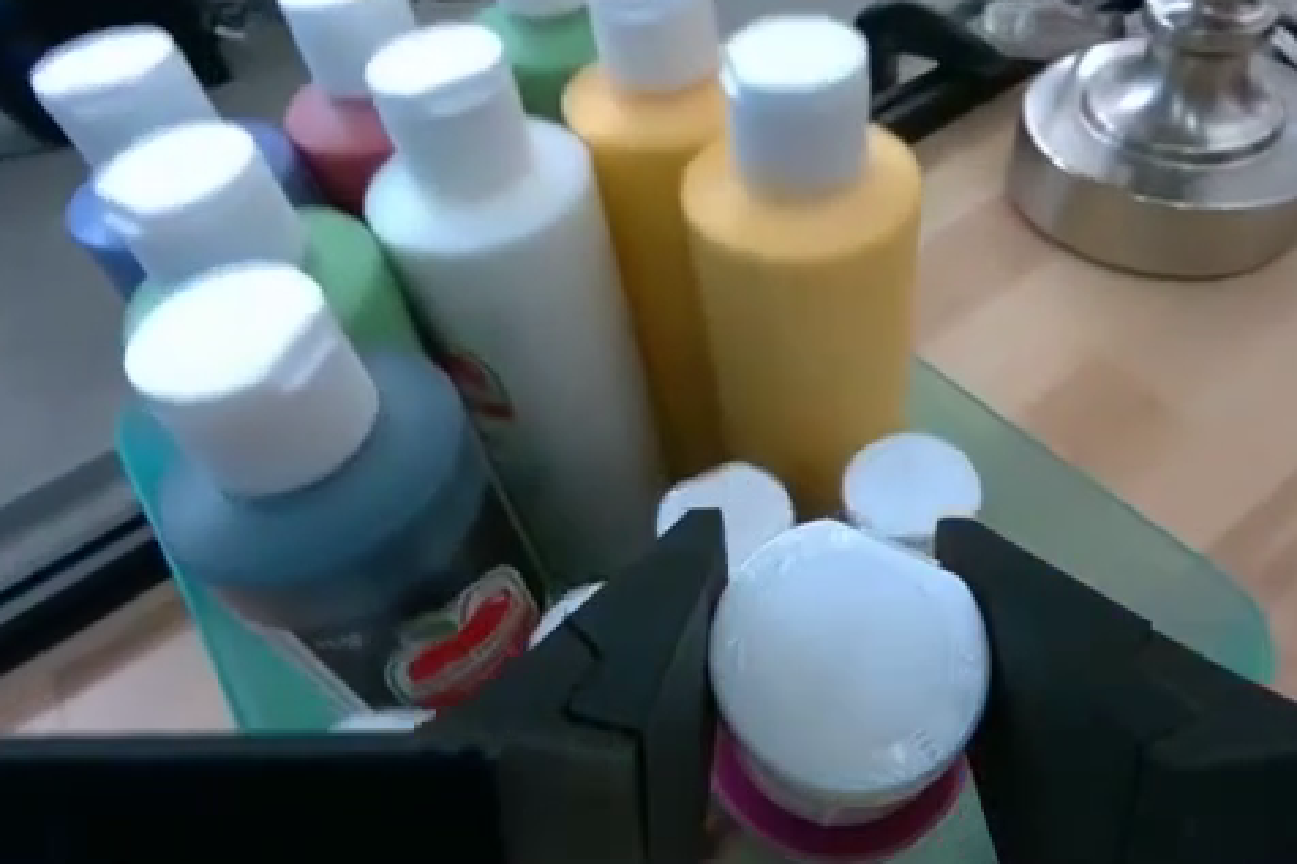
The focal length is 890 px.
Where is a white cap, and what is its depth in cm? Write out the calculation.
Position in the image: (246, 374)
Edge pixels: (189, 282), (320, 479)
Span in pixels = √((320 - 189)² + (479 - 282)²) = 237 px
Physical span ≈ 3.4 cm
Distance = focal length × physical span / span in pixels = 890 × 3.4 / 237 = 12.8 cm
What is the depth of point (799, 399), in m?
0.197
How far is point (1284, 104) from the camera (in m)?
0.345
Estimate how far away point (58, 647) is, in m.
0.276
